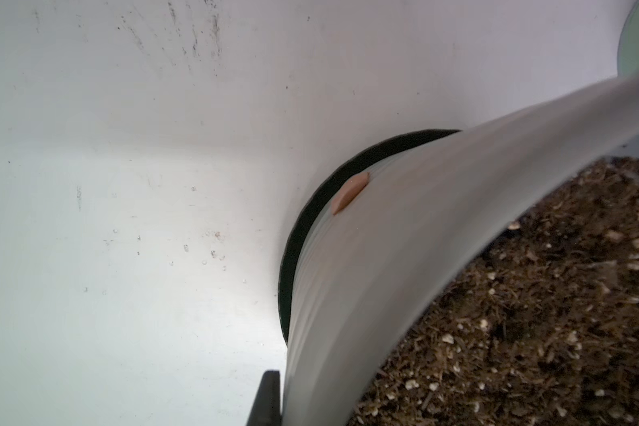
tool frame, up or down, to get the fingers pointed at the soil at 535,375 down
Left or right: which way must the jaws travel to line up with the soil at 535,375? right
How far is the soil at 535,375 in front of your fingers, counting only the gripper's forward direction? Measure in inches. 0.9 in
